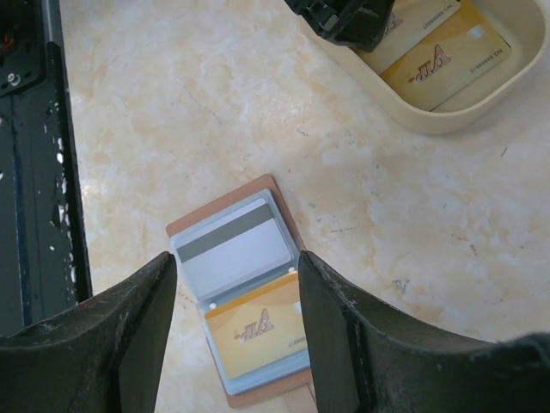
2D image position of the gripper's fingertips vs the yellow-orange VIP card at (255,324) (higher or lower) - Higher
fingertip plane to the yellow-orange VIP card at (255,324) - 0.035 metres
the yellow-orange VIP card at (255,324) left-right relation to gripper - Right
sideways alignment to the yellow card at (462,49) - 0.162 metres to the right
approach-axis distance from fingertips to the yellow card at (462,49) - 0.182 metres
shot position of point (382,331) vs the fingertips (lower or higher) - Lower
